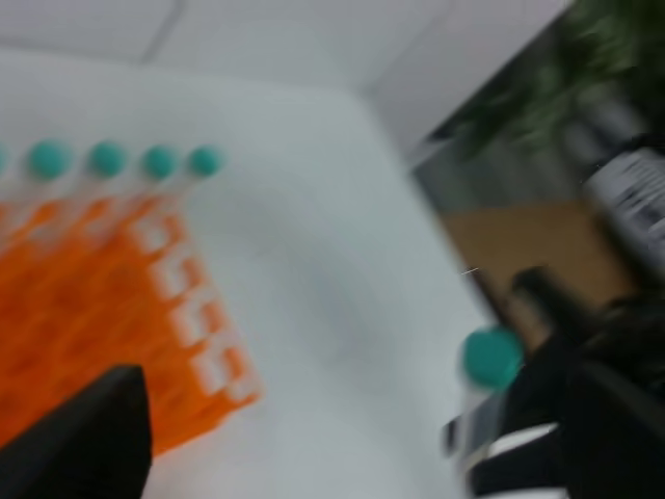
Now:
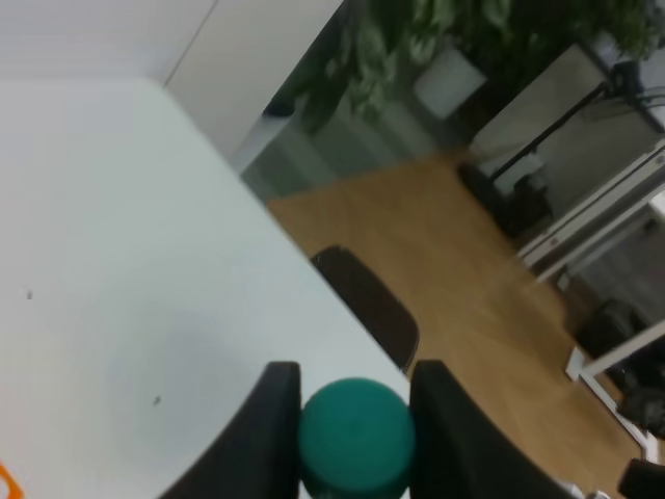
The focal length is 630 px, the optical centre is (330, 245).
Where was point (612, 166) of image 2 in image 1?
out of view
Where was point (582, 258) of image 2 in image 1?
out of view
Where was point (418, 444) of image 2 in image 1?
on the gripper
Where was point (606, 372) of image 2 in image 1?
out of view
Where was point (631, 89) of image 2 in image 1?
out of view
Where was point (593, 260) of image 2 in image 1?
out of view
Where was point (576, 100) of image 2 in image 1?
out of view
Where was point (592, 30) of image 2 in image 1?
out of view
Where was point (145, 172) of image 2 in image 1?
[346, 170]
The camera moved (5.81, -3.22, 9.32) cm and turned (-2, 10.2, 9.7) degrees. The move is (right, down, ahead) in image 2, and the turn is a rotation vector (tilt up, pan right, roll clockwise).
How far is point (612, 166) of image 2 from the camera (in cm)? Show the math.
Same point in image 1: out of view, so can't triangulate
Estimated depth ≈ 372.3 cm
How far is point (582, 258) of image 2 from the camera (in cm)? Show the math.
Same point in image 1: out of view, so can't triangulate
Estimated depth ≈ 385.3 cm
